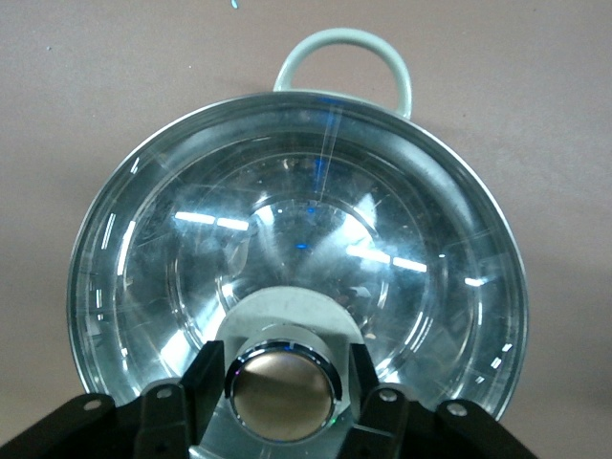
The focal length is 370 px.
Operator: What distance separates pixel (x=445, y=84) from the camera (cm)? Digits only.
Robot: 30
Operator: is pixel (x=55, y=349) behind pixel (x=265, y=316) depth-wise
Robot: yep
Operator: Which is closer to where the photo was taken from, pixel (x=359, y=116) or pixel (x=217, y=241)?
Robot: pixel (x=359, y=116)
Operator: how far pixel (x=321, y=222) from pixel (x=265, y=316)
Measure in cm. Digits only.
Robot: 8
